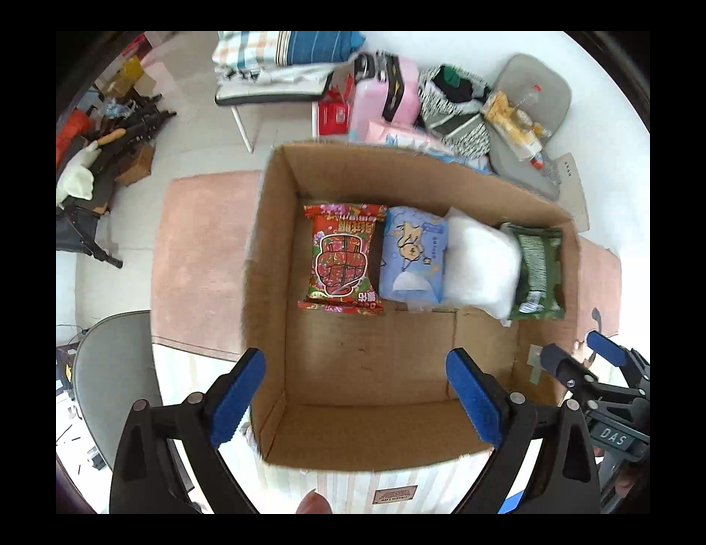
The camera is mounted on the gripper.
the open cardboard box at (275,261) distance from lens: 0.189 m.
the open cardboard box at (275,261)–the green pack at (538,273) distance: 0.281 m.
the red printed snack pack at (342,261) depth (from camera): 0.216 m.
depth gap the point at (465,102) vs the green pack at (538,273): 0.390 m.
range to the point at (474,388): 0.076 m.
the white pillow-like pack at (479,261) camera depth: 0.212 m.
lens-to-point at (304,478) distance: 0.251 m.
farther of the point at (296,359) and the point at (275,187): The point at (296,359).
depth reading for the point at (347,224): 0.218 m.
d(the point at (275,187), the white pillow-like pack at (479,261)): 0.206 m.
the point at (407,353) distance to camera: 0.258 m.
